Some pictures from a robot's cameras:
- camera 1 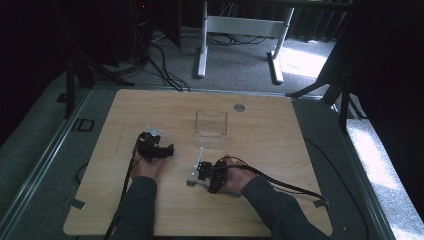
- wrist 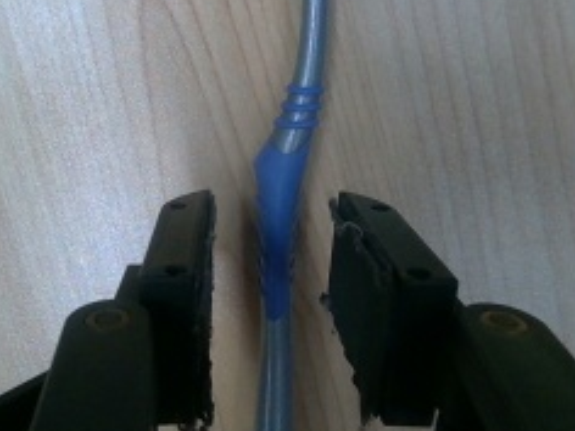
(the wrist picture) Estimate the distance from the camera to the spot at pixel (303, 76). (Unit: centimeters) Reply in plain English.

Depth: 11.4 cm.

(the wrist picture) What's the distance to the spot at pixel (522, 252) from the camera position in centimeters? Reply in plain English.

Its depth is about 13.1 cm.

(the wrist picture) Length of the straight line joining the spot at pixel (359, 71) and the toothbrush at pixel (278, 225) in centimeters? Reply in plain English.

Somewhere around 3.8 cm.

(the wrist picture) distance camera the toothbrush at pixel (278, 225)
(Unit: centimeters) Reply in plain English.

It's about 11.9 cm away.

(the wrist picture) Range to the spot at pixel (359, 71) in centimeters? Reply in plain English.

Depth: 11.9 cm.

